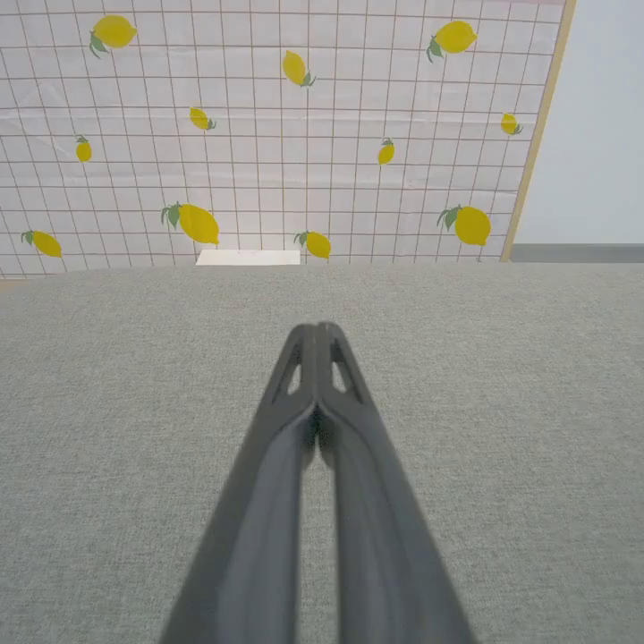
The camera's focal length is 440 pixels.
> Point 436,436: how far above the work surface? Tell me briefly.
It's 0.000 metres up.
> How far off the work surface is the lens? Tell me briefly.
The camera is at 0.205 metres.
